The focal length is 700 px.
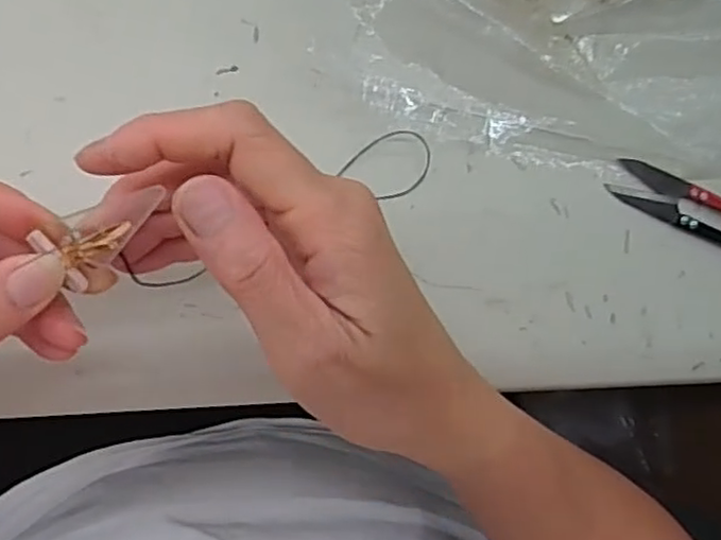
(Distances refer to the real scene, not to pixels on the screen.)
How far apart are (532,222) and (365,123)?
9.2cm

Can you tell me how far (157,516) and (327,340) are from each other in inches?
8.87

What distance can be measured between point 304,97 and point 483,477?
18.1 cm

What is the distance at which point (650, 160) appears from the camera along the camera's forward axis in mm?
342

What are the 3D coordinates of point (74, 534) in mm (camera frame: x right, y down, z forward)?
(-155, 144, 379)

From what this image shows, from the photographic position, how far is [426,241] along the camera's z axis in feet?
1.076

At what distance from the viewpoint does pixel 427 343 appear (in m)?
0.230

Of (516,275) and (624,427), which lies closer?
(516,275)

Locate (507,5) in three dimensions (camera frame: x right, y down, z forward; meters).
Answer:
(0.067, -0.120, 0.323)

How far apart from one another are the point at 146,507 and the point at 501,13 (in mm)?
310

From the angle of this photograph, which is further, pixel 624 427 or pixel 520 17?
pixel 624 427

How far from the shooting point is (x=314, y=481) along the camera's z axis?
39.9 centimetres

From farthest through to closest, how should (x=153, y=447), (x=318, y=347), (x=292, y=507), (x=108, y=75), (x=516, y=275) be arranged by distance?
(x=153, y=447)
(x=292, y=507)
(x=516, y=275)
(x=108, y=75)
(x=318, y=347)

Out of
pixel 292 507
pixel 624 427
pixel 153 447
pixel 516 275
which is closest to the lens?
pixel 516 275

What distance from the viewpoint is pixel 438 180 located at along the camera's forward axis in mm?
329

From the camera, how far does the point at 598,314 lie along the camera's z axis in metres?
0.344

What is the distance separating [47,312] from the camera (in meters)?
0.229

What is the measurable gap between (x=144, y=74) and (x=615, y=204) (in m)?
0.227

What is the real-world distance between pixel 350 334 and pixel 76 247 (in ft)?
0.304

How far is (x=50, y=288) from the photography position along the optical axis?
21.9 cm

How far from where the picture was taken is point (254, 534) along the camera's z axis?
14.29 inches

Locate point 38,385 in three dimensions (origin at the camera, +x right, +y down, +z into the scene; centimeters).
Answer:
(-13.7, 4.9, 29.8)
